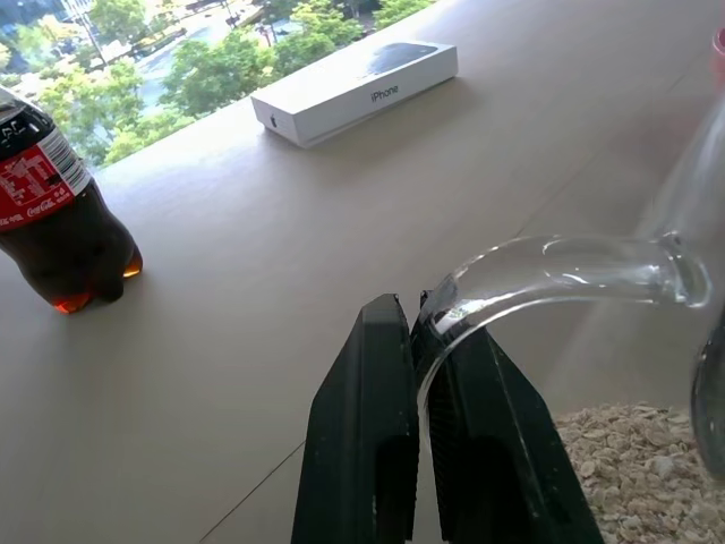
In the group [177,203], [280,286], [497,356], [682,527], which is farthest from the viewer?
[177,203]

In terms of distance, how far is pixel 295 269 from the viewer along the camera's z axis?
239 mm

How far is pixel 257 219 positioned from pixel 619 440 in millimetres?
229

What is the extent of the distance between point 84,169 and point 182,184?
13.2cm

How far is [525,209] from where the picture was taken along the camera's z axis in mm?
230

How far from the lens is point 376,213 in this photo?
10.29 inches

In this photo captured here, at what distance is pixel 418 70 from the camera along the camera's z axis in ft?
1.25

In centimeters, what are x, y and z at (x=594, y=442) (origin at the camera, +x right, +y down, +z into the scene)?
(6.8, 5.1, 13.3)

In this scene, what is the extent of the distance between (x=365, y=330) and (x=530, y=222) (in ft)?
0.55

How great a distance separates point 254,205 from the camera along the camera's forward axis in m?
0.30

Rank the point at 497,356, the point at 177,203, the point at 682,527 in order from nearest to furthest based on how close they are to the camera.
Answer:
the point at 497,356
the point at 682,527
the point at 177,203

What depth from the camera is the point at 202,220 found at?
0.996 ft

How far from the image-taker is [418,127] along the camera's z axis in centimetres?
33.5

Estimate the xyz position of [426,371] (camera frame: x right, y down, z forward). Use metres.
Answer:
(0.010, 0.016, 0.074)

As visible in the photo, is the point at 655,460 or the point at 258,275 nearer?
the point at 655,460

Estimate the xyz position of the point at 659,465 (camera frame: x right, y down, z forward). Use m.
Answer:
(0.084, 0.055, 0.127)

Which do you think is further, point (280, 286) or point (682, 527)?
point (280, 286)

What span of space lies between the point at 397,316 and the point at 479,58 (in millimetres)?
410

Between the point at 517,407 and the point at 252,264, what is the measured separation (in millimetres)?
208

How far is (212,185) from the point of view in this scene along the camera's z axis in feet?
1.11

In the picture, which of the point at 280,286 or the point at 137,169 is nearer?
the point at 280,286

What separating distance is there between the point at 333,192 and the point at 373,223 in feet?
0.17

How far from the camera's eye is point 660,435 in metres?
0.13
